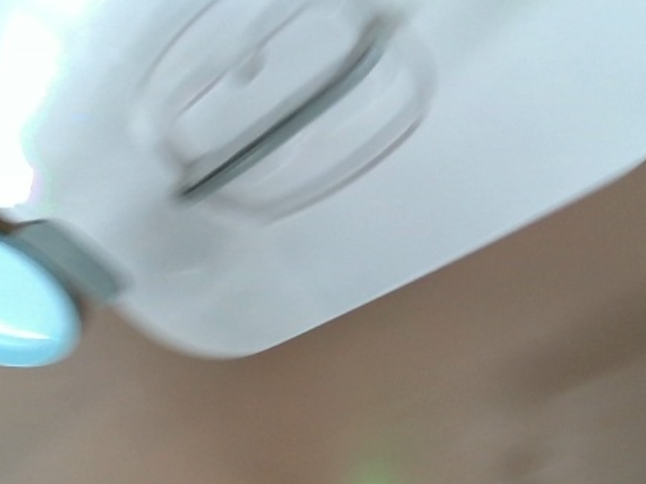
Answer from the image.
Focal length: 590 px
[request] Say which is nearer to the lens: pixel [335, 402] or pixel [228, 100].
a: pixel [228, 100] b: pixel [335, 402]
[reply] a
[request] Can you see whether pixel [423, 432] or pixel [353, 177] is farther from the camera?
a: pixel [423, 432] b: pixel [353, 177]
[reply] a
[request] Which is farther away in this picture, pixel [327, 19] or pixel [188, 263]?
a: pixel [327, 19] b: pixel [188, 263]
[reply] b
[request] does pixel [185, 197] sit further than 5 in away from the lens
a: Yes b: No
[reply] a
